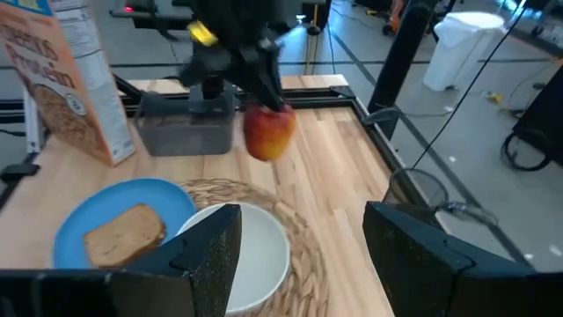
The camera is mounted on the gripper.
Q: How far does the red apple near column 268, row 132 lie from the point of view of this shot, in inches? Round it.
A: 14 inches
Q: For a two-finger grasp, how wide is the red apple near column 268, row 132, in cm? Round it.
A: 7 centimetres
